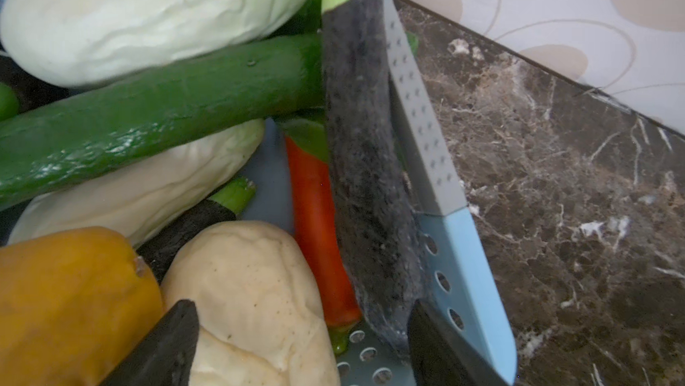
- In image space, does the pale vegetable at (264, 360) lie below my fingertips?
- Yes.
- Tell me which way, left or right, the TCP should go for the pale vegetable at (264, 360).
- Left.
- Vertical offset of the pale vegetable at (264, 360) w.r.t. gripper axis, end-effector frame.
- Down: 0.015 m.
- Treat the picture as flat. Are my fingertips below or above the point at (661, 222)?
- Below.
